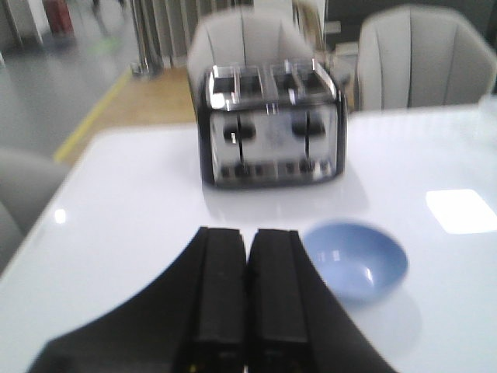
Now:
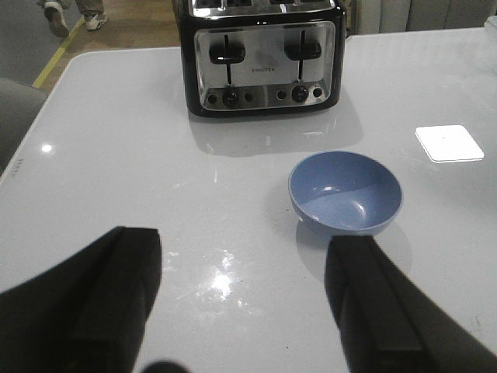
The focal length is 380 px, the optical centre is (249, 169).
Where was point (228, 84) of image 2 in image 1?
[240, 160]
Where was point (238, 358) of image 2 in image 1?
out of view
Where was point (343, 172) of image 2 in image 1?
[350, 241]
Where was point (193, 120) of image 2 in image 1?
[207, 191]
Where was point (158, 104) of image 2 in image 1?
[175, 177]
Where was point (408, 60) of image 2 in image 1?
[407, 135]
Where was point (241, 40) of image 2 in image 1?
[253, 122]
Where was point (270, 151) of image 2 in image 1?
[280, 221]
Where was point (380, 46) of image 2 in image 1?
[380, 122]
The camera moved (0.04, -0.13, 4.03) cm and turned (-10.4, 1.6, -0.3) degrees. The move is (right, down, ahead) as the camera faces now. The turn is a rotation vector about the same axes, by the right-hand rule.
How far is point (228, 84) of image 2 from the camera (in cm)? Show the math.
In image 1: (240, 160)
Lens distortion: small
Without the rotation = (240, 160) rotated by (10.4, -1.6, 0.3) degrees = (229, 90)
Shift in y = 90 − 84 = 6 px, too small to triangulate
Estimated depth ≈ 62.4 cm
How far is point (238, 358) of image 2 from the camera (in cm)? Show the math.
In image 1: out of view, so can't triangulate
Estimated depth ≈ 37.3 cm
